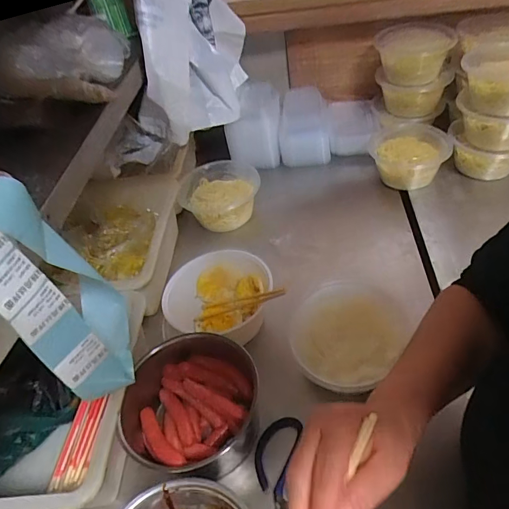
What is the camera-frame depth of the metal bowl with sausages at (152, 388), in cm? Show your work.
Edges: (188, 333), (188, 476)
Physical size across the view ≈ 18.7 cm
Apparent size = 476 − 333 = 143 px
Focal length ≈ 410 px
Depth = focal length × physical size / apparent size = 410 × 18.7 / 143 = 53.6 cm
